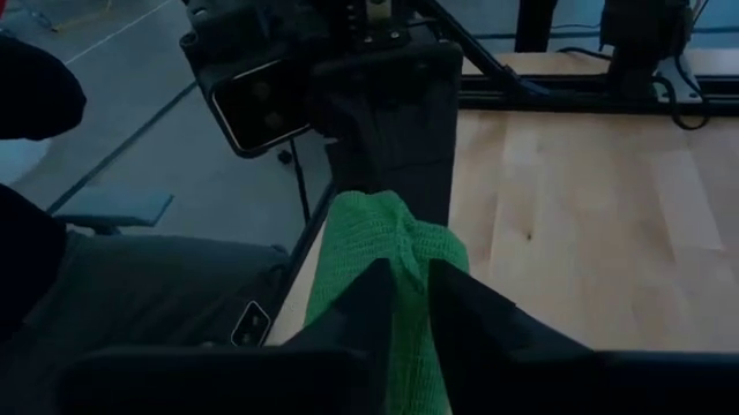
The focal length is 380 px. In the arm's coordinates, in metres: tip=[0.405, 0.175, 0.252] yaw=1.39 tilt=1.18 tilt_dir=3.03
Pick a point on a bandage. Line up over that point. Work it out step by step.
Bandage: at (375, 243)
Going straight down, the gripper lands at: (410, 283)
Error right in the picture ≈ -0.010 m
Error up in the picture ≈ 0.012 m
Picture right, in the arm's axes = (cos(yaw), sin(yaw)) = (cos(1.39), sin(1.39)) = (0.180, 0.984)
Picture up, in the arm's axes = (-sin(yaw), cos(yaw)) = (-0.984, 0.180)
Move = error right × picture right + error up × picture up = -0.010 × (0.180, 0.984) + 0.012 × (-0.984, 0.180) = (-0.014, -0.008) m
Goal = tip + move = (0.405, 0.175) + (-0.014, -0.008) = (0.391, 0.167) m
Distance to move = √((-0.014)² + (-0.008)²) = 0.016 m
Lined up already (within 0.02 m)? 0.016 < 0.02, so yes
